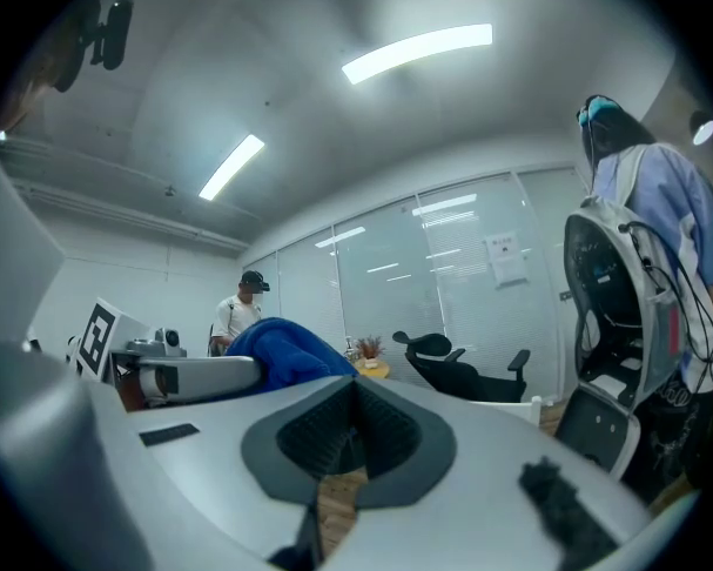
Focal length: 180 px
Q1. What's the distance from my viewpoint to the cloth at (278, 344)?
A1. 13 cm

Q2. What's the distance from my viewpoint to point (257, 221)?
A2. 296 cm

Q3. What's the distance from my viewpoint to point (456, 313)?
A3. 152 cm

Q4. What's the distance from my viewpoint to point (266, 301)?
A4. 271 cm

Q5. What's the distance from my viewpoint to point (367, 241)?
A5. 202 cm

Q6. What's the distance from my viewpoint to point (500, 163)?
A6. 139 cm

